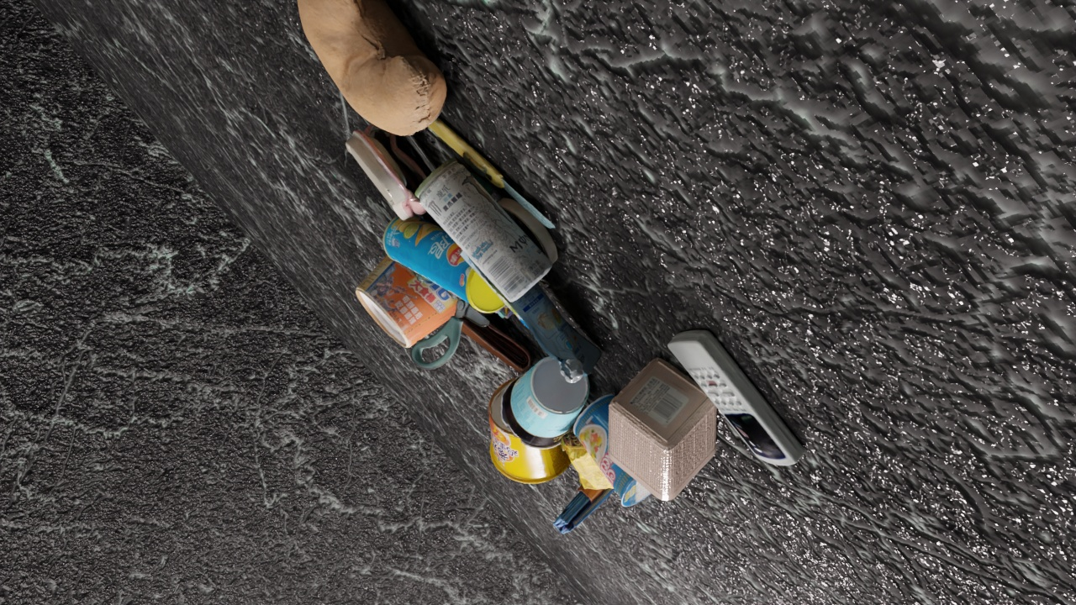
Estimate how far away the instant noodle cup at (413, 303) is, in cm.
117.8
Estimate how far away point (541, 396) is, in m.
0.959
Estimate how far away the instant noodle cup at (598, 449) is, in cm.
93.2
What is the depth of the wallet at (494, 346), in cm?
111.2
